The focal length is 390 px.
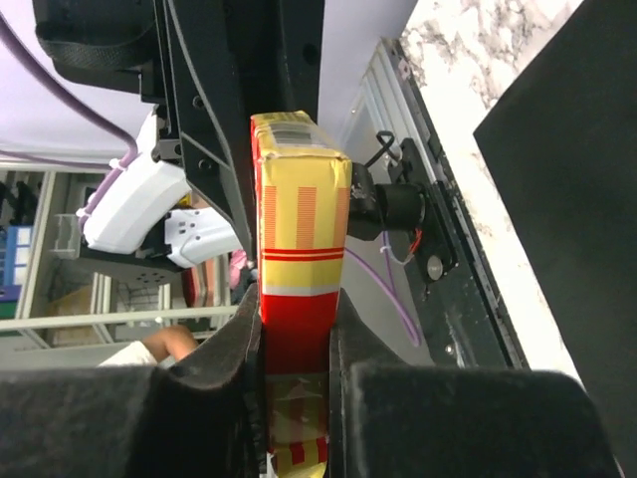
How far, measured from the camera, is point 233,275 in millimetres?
2156

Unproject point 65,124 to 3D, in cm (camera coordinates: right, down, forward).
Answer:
(-43.9, -20.0, 65.9)

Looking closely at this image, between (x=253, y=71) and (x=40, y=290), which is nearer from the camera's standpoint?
(x=253, y=71)

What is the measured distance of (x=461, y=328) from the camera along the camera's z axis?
45.6 centimetres

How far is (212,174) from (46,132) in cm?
66.1

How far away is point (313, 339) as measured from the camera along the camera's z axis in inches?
4.20

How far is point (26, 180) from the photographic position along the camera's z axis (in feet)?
7.37

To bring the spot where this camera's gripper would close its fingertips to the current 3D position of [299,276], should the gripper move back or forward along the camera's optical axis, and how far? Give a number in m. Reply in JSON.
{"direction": "back", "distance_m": 0.050}

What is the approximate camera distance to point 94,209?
399mm

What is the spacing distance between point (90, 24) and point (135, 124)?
0.53 metres

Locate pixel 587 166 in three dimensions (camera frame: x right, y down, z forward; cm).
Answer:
(21.0, -5.9, 30.4)

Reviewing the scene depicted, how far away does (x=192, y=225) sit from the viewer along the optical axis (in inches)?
18.86

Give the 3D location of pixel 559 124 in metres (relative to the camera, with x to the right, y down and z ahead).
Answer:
(0.201, -0.099, 0.326)

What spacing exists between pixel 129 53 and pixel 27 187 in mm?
2569

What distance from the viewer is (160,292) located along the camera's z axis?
205.2cm

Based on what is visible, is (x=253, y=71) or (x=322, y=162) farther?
(x=253, y=71)

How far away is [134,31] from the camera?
8.20 inches

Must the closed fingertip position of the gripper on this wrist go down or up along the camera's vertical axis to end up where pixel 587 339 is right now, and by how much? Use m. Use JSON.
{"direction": "down", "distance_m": 0.058}

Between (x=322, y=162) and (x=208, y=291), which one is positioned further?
(x=208, y=291)

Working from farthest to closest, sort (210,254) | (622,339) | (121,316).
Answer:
1. (121,316)
2. (210,254)
3. (622,339)

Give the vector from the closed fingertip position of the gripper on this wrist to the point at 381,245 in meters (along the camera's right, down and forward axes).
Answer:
(0.102, -0.014, 0.481)

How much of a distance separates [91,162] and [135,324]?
5.235 ft

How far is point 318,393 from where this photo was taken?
0.368 feet

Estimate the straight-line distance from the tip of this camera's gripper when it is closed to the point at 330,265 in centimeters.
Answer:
5.2

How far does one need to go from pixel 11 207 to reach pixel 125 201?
7.721 feet

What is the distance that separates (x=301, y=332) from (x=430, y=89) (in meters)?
0.48

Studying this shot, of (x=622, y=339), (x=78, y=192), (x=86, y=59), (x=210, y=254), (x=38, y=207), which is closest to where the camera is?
(x=86, y=59)
